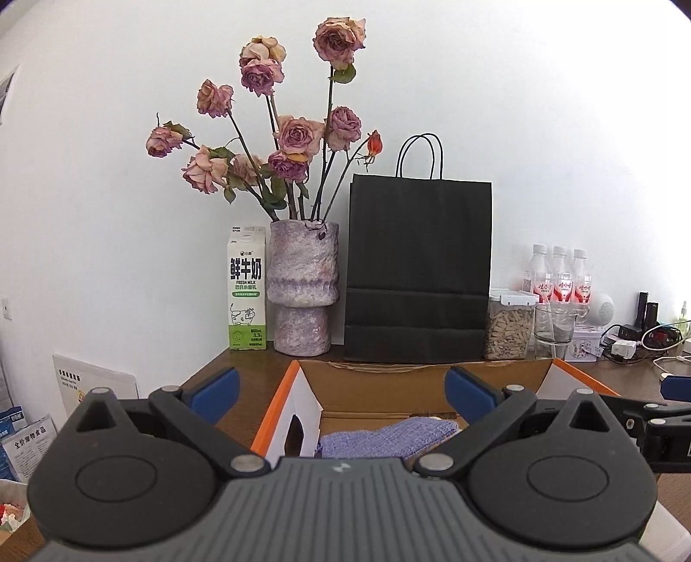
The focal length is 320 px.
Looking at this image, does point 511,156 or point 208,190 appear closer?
point 208,190

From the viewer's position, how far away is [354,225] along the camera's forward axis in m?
0.547

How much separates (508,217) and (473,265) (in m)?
0.203

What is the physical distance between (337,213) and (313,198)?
0.236ft

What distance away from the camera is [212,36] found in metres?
0.611

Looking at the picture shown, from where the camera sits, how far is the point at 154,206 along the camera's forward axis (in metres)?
0.675

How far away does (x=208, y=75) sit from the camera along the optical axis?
627mm

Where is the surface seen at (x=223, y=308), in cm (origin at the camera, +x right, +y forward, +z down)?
(-26.7, 69.1, 4.2)

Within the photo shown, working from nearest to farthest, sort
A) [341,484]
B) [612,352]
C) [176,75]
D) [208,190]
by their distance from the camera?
[341,484] < [208,190] < [612,352] < [176,75]

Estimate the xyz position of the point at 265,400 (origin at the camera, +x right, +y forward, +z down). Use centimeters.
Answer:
(-10.2, 39.9, 14.6)

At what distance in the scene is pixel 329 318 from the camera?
1.999ft

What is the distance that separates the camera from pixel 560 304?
580mm

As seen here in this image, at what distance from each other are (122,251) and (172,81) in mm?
470

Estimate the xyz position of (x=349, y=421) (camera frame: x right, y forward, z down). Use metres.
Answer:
(0.007, 0.350, 0.152)

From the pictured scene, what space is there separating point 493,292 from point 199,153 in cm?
57.7

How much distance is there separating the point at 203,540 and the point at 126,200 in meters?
0.882

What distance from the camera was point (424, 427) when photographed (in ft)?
0.707

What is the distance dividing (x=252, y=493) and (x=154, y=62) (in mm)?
1032

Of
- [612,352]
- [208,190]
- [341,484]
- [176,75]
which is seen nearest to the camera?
[341,484]

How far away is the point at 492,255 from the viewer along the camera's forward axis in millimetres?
638

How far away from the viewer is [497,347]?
555 millimetres

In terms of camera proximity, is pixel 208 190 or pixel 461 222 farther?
pixel 461 222

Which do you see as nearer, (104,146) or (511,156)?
(511,156)
